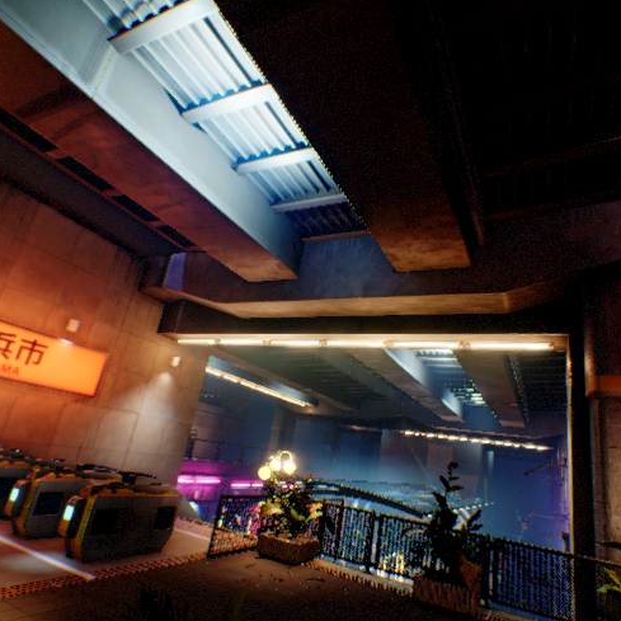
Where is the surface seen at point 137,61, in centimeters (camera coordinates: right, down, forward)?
(-336, -490, 853)

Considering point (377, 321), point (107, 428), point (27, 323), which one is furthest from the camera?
point (107, 428)

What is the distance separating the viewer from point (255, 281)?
14.3 metres

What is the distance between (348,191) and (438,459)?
4668cm

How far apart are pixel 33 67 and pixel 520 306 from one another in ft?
37.8

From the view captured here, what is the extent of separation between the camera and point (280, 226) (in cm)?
1255

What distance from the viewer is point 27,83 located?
7677 millimetres

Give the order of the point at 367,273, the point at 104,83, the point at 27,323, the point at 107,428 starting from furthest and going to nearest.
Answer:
the point at 107,428, the point at 27,323, the point at 367,273, the point at 104,83

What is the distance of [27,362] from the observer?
13532 millimetres

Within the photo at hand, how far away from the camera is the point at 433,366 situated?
26.9 m

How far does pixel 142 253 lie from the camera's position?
17.7 metres

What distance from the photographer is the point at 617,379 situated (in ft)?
27.5

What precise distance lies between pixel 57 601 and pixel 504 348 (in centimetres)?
1158

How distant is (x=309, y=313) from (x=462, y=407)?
1176 inches

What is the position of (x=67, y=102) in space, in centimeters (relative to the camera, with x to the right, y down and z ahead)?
(-436, -376, 791)

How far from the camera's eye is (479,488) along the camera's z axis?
152 feet

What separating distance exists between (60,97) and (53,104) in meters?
0.33

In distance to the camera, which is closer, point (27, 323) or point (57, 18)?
point (57, 18)

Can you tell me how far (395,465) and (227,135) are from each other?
159 feet

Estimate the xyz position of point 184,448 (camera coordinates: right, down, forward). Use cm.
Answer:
(-569, 641, 1894)

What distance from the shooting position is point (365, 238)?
41.3 ft

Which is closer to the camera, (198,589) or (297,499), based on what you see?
(198,589)

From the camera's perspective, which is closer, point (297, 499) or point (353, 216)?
point (297, 499)
